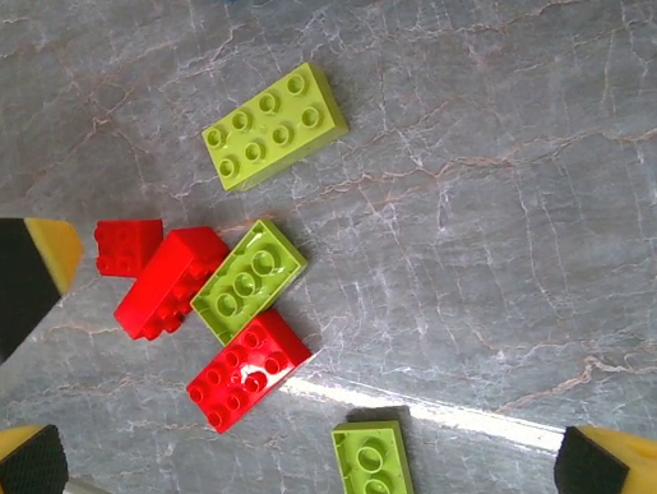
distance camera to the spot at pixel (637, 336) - 19.6 cm.
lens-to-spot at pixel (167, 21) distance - 26.8 cm.
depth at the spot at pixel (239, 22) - 25.1 cm.
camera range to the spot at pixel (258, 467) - 27.2 cm.
